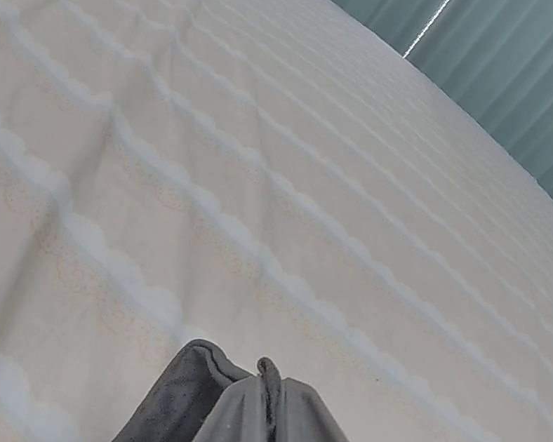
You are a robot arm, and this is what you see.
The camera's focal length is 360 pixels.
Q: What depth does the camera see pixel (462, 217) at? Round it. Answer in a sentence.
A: Seen from the camera, pixel (462, 217) lies at a depth of 46 centimetres.
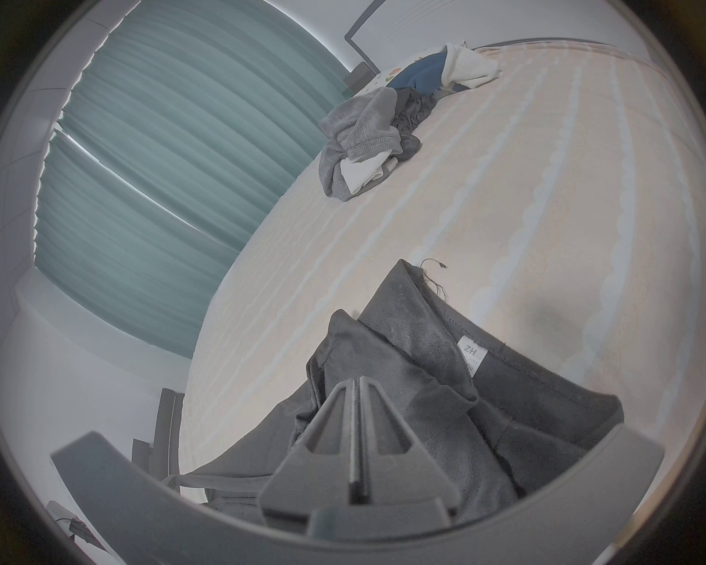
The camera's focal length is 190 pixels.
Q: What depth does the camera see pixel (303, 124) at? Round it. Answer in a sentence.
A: Seen from the camera, pixel (303, 124) lies at a depth of 113 centimetres.
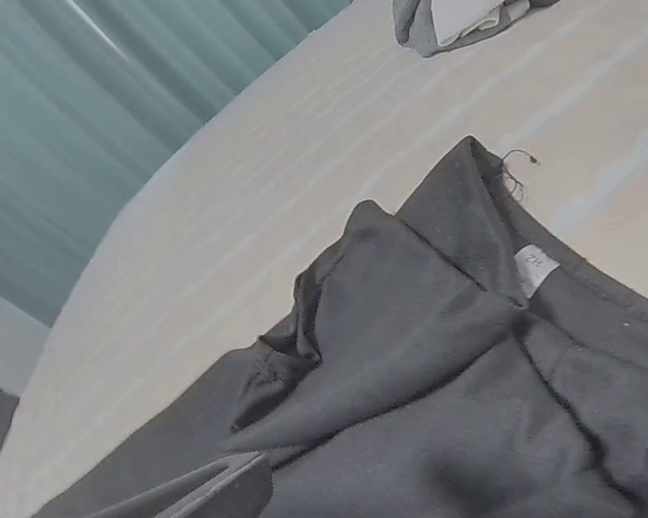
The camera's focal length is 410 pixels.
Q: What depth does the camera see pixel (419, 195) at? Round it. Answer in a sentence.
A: Seen from the camera, pixel (419, 195) lies at a depth of 23 centimetres.
